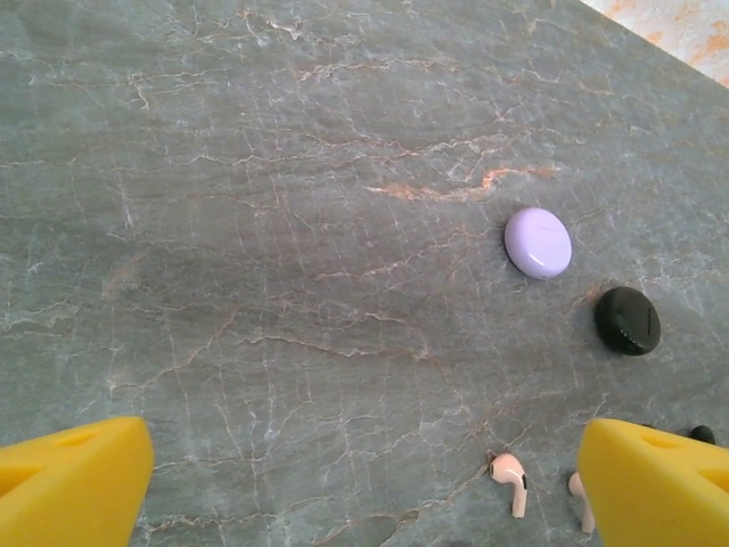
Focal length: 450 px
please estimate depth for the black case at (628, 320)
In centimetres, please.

Approx. 30.3 centimetres

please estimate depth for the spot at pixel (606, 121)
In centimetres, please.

Approx. 41.3 centimetres

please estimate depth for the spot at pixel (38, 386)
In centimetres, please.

Approx. 17.3 centimetres

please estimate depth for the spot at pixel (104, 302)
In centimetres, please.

Approx. 19.2 centimetres

